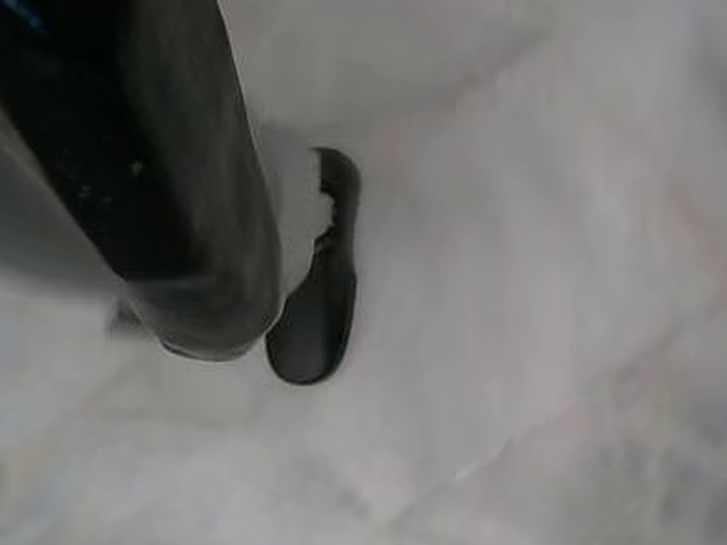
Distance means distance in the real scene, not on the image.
* **Euclidean distance the point at (664, 249) to the point at (322, 348):** 302 mm
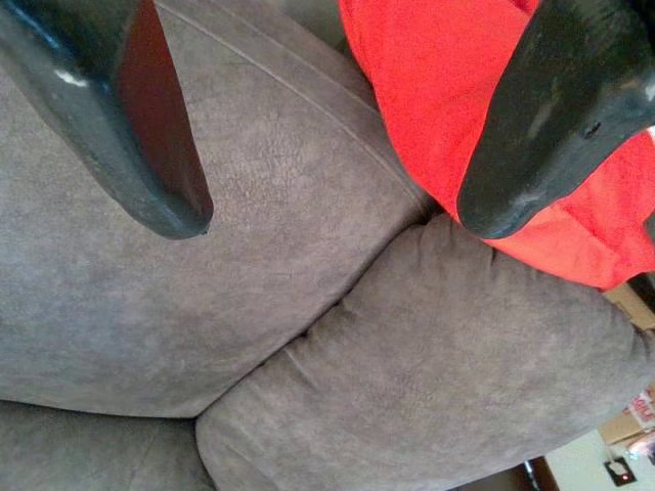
* **Euclidean distance the point at (355, 142) to the point at (62, 318):** 310 mm
